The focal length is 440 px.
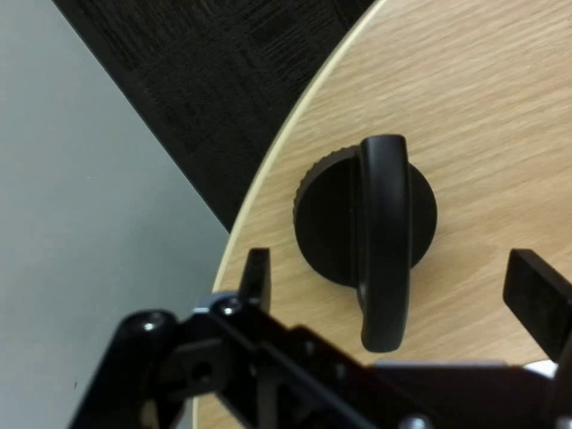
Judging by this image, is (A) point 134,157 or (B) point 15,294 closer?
(B) point 15,294

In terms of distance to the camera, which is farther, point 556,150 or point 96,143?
point 96,143

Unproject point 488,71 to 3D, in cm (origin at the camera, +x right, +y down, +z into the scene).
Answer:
(9.7, -6.8, 20.5)

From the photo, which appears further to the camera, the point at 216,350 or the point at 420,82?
the point at 420,82

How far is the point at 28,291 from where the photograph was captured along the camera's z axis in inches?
13.47

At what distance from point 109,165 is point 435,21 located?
49.4 cm

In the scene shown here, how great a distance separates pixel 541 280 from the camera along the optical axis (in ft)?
0.438

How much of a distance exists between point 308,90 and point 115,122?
56.4cm

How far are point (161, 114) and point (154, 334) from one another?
0.836 m

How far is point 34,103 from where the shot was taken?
51.0 centimetres

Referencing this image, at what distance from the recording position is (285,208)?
0.224 meters

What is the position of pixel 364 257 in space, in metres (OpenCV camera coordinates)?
(0.031, 0.017, 0.173)

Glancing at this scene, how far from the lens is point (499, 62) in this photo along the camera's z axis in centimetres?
20.4

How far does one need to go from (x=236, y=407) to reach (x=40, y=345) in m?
0.272

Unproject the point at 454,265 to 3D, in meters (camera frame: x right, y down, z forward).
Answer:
(0.093, 0.028, 0.236)

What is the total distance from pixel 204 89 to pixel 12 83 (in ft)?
1.365

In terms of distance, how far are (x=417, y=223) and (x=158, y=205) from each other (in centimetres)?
52.4

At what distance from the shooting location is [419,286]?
0.239 meters

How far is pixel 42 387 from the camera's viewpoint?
304 mm

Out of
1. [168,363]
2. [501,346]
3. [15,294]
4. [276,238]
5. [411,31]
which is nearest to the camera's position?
[168,363]

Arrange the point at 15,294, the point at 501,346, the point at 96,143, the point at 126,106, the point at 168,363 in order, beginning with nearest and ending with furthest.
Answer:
the point at 168,363 → the point at 501,346 → the point at 15,294 → the point at 96,143 → the point at 126,106

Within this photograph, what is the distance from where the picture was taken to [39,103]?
519mm

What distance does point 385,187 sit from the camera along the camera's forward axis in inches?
6.23
